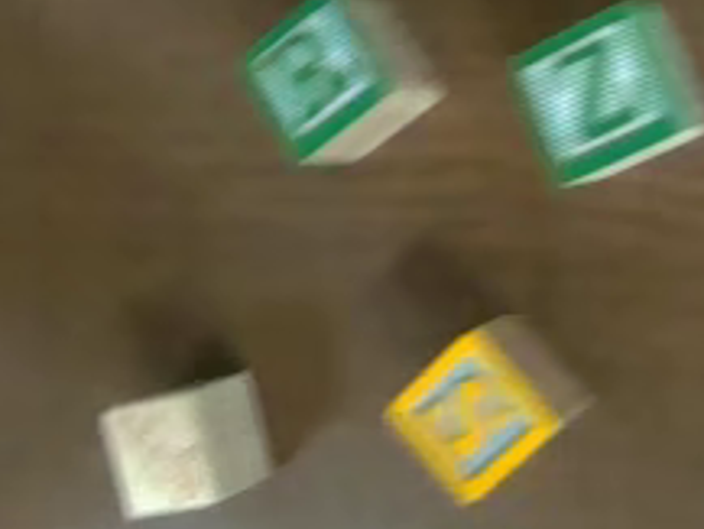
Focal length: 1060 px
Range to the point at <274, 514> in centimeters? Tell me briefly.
Around 30.4 cm.
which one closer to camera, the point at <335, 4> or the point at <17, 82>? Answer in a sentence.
The point at <335, 4> is closer to the camera.
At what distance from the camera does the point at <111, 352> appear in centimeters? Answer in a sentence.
I'd say 32.4 cm.
